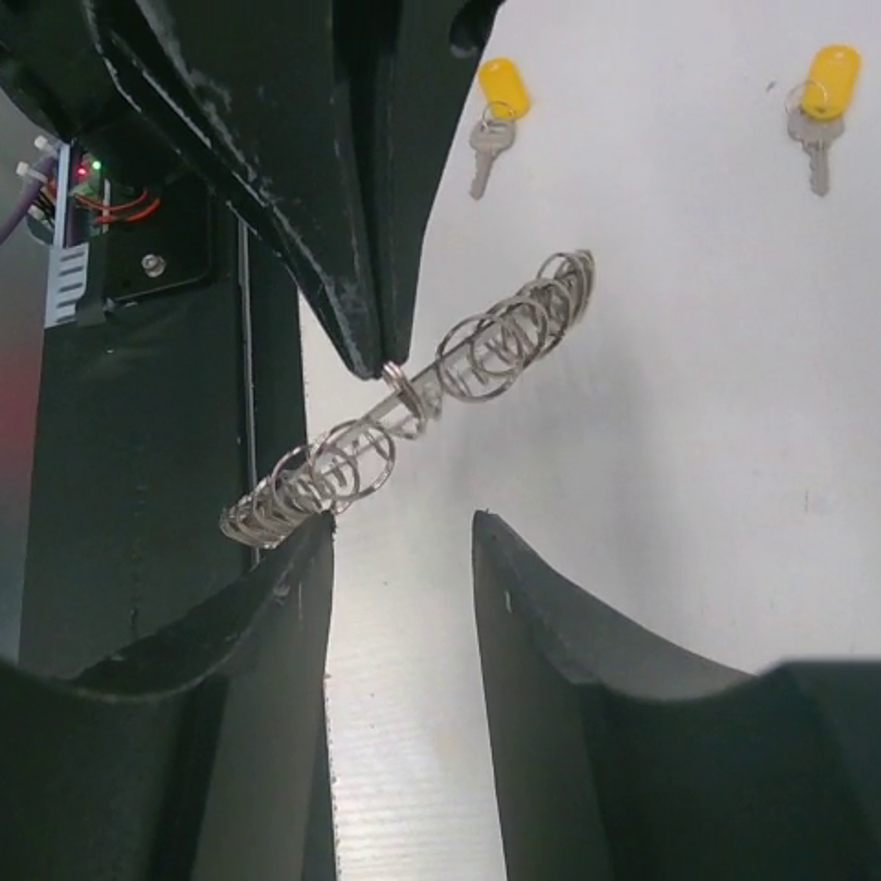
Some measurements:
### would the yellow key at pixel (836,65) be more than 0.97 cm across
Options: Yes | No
Yes

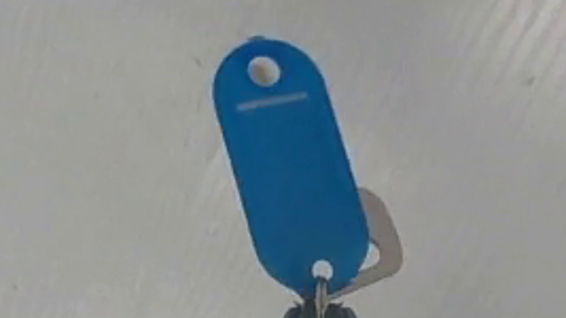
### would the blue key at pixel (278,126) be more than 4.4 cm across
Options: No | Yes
No

